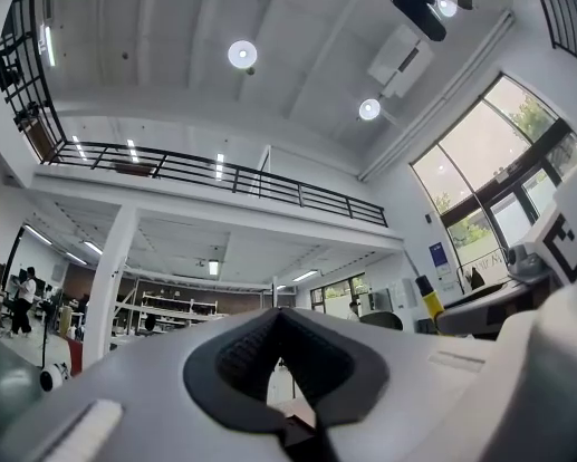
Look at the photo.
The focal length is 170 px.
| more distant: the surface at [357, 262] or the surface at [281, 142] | the surface at [357, 262] |
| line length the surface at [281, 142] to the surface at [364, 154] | 307 centimetres |
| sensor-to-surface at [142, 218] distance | 241 centimetres |
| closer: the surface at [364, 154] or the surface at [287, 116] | the surface at [287, 116] |
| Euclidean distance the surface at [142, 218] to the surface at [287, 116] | 452 centimetres |
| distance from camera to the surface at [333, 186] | 416 centimetres |
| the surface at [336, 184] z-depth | 425 centimetres |
